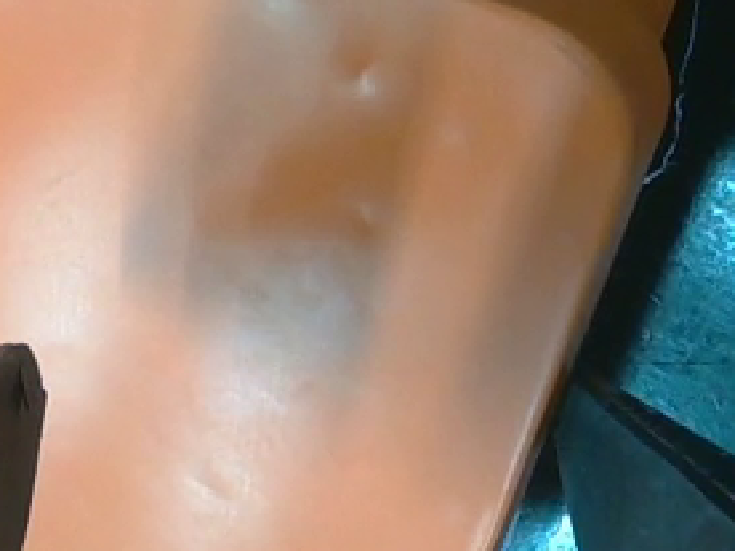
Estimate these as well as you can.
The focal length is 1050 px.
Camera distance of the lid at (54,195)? About 16.1 centimeters
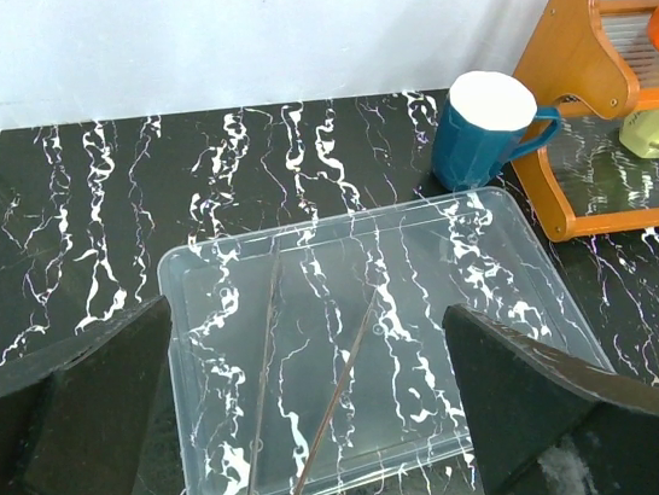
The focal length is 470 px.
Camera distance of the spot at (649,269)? About 50.1 centimeters
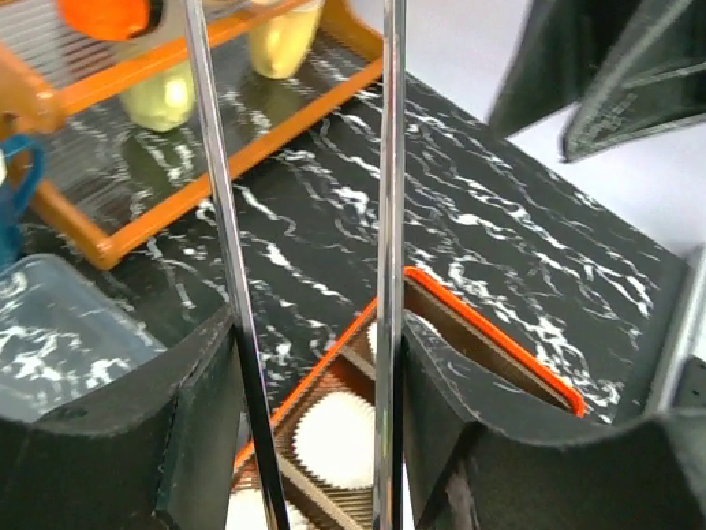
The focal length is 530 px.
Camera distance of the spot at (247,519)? About 36.5 centimeters
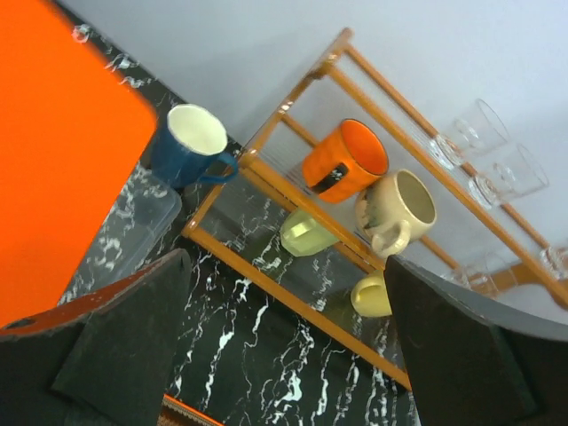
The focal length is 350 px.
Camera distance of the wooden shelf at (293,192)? About 44.1 centimeters
